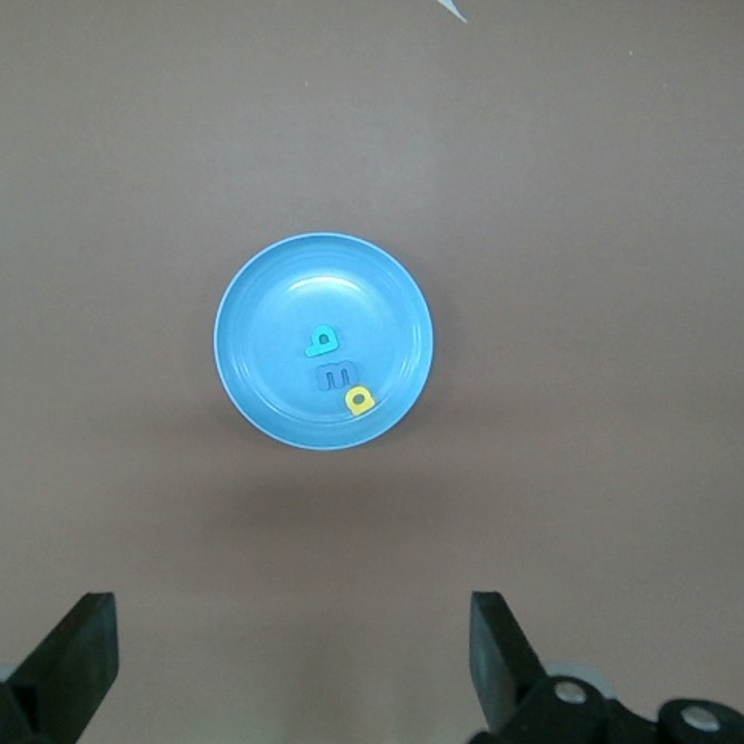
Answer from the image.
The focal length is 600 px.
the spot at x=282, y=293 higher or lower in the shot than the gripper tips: Higher.
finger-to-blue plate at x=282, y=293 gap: 0.414 m.
